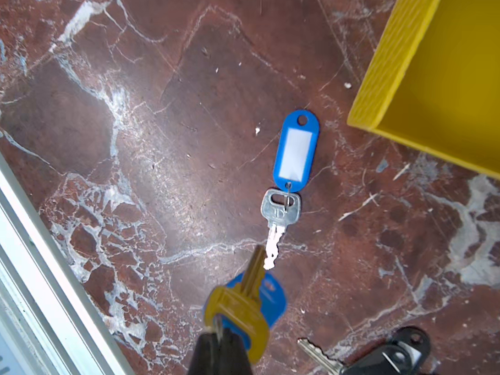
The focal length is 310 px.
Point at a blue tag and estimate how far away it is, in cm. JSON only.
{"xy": [298, 138], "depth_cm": 19.2}
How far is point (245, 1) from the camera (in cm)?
18.9
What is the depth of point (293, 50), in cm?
18.8
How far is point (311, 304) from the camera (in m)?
0.211
